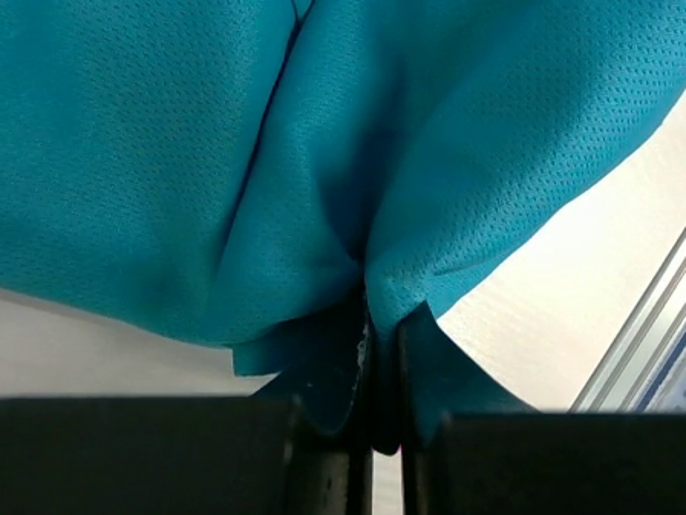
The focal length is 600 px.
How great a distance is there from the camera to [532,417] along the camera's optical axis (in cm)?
3.4

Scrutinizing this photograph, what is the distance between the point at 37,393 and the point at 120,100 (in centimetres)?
6.8

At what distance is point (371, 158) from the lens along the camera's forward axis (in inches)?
5.37

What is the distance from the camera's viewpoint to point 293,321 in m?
0.137

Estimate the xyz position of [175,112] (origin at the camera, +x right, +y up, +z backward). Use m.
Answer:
(-0.033, 0.029, -0.121)

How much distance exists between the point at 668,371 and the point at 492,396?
290mm

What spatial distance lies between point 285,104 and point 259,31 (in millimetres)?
16

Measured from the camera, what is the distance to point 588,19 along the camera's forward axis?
0.106 meters

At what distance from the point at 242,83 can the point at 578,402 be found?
9.15 inches

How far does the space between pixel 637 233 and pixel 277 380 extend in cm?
21.4

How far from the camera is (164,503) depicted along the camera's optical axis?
33 millimetres

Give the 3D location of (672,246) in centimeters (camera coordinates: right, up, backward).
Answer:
(15.7, 0.5, -27.4)

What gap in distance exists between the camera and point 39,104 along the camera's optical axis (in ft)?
0.363

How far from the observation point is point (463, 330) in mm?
212

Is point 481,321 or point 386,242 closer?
point 386,242

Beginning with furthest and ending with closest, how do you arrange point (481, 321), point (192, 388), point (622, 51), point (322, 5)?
1. point (481, 321)
2. point (192, 388)
3. point (322, 5)
4. point (622, 51)

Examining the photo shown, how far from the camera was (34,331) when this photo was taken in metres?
0.132

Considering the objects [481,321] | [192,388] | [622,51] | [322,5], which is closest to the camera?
[622,51]

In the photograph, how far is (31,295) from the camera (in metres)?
0.125

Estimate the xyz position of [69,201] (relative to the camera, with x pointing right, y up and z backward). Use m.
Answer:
(-0.053, 0.011, -0.119)

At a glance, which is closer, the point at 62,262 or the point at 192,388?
the point at 62,262

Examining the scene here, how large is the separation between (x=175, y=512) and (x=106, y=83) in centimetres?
10.1

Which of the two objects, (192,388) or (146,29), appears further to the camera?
(192,388)
